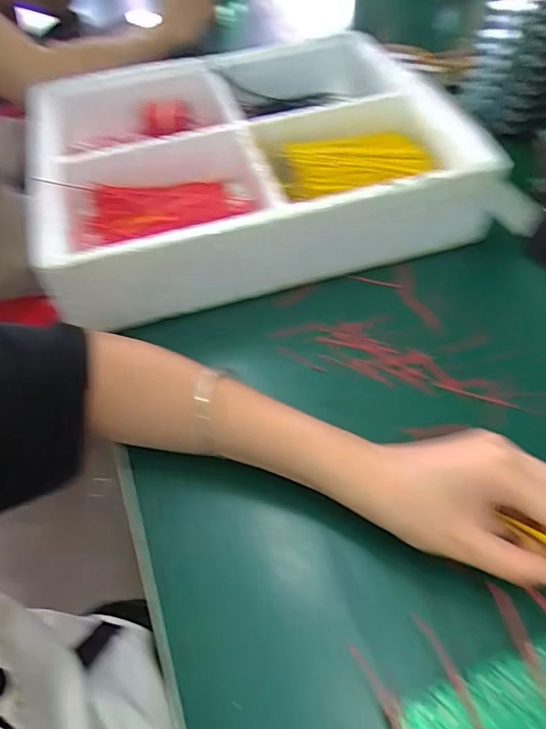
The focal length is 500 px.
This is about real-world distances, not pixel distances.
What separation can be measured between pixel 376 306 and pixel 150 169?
0.265 metres

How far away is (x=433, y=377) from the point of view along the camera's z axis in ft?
1.223

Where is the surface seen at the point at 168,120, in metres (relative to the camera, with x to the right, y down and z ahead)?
(-0.124, -0.288, 0.587)

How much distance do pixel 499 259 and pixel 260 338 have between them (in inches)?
9.07

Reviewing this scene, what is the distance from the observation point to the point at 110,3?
1463 millimetres

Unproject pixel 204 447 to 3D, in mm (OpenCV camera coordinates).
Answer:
(-45, 53, 320)

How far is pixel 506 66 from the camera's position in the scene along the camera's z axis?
0.577 metres

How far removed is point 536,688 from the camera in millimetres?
241

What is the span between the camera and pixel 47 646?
0.985 feet

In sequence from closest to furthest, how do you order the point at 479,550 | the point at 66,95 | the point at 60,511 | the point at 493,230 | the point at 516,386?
the point at 479,550, the point at 516,386, the point at 493,230, the point at 66,95, the point at 60,511

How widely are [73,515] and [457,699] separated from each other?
1.064m

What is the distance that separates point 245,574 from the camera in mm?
304

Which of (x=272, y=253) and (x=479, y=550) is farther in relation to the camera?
(x=272, y=253)

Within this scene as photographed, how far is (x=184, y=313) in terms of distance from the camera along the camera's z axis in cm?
42.5

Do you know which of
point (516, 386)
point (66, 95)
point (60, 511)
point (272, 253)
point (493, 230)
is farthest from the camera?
point (60, 511)

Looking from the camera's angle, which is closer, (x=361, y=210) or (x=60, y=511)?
(x=361, y=210)

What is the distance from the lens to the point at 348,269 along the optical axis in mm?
441

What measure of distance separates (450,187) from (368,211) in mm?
70

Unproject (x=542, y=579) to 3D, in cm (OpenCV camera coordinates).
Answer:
(13.7, 10.9, 25.1)

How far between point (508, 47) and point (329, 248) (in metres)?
0.381

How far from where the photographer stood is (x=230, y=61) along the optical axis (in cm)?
58.7

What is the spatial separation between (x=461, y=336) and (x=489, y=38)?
1.400ft

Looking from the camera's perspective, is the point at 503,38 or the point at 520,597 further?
the point at 503,38
